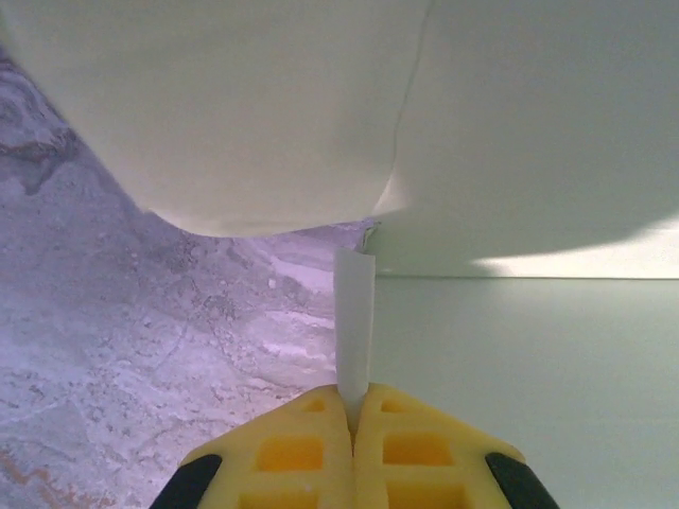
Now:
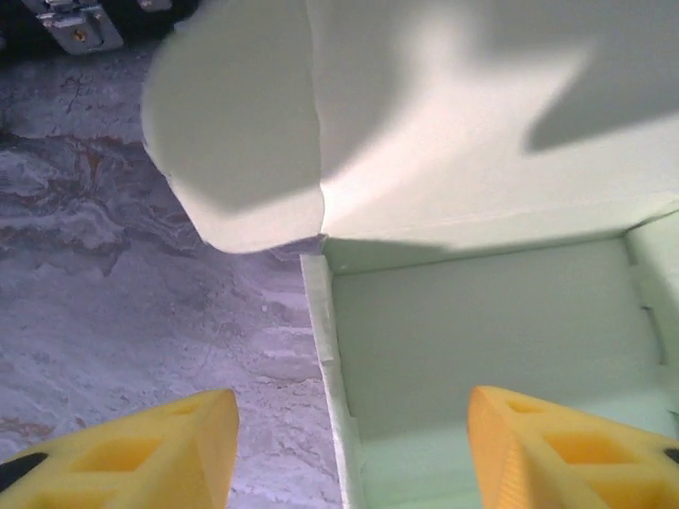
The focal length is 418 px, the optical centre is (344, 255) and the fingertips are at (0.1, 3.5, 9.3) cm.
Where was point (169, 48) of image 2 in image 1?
out of view
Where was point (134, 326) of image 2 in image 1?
[68, 279]
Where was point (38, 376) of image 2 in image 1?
out of view
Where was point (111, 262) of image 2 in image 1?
[43, 174]
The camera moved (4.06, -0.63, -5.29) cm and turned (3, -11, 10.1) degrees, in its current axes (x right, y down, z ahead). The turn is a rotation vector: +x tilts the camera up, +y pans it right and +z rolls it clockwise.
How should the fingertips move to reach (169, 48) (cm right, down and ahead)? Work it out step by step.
Same point in image 1: out of view, so can't triangulate
Depth ≈ 8.5 cm
Right of the camera = (x - centre x) * depth / focal length = (169 - 344) * 8.5 / 418 = -3.6 cm
Down from the camera = (y - centre y) * depth / focal length = (48 - 255) * 8.5 / 418 = -4.2 cm
Offset = (right, down, depth) - fingertips = (-3.6, -4.2, 8.5) - (0.1, 3.5, 9.3) = (-3.7, -7.7, -0.8) cm
Between the fingers? no
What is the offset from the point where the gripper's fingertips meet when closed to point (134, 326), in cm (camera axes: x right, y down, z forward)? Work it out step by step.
Same point in image 1: (68, 279)
Lens distortion: small
Without the rotation = (68, 279) rotated by (-3, 11, -10.1) degrees = (179, 335)
Shift in x = 179 - 134 = 45 px
Pixels from centre = 179 - 344 = -165 px
Depth = (focal length * move right - pixels from centre * move ahead) / shift = (418 * 4.06 - (-165) * (-5.29)) / 45 = (1697.08 - 872.85) / 45 = 824.23 / 45 = 18.3 cm
Right of the camera ≈ -9.3 cm
Down from the camera ≈ 3.2 cm
Offset = (right, down, depth) - fingertips = (-9.3, 3.2, 18.3) - (0.1, 3.5, 9.3) = (-9.4, -0.3, 9.0) cm
Between the fingers? no
